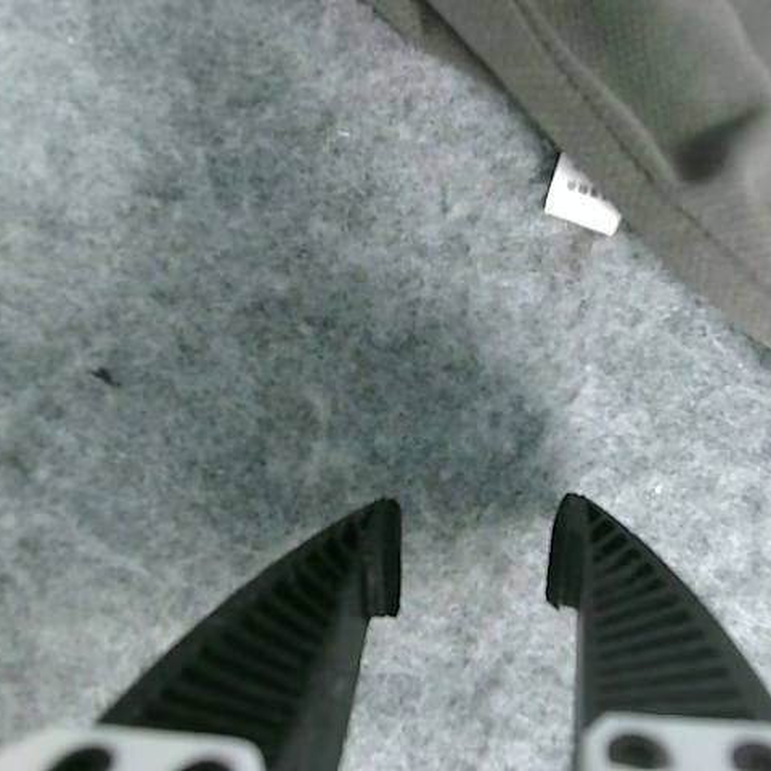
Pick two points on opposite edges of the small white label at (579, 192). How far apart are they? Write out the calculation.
True size ≈ 1.2 cm
Edge pixels: (552, 182), (612, 205)
Size in pixels = sqrt((612 - 552)^2 + (205 - 182)^2) = 64 px
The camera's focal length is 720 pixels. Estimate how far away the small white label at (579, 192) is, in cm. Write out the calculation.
Depth = focal length * true size / size in pixels = 720 * 1.2 / 64 = 13.5 cm
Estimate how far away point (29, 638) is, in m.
0.12
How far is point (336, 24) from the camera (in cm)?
13.6
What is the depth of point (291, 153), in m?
0.13
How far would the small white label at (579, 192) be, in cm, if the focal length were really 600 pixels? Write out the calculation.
Depth = focal length * true size / size in pixels = 600 * 1.2 / 64 = 11.2 cm
